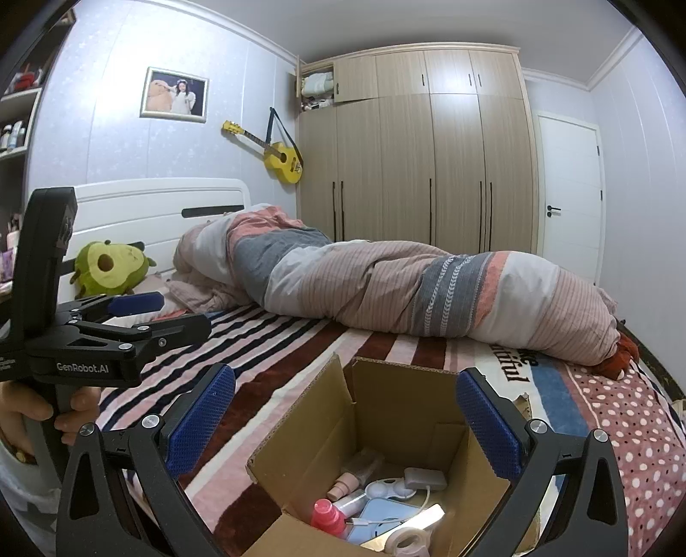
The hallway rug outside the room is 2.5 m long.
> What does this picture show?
It shows a bedroom with an open cardboard box of small items on a striped bed, a bunched-up quilt behind it, wardrobes along the back wall, and black grippers with blue pads in the foreground.
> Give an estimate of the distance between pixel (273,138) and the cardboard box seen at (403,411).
about 233.0 centimetres
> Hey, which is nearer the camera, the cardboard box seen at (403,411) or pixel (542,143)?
the cardboard box seen at (403,411)
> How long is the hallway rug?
The hallway rug is 2.5 m long.
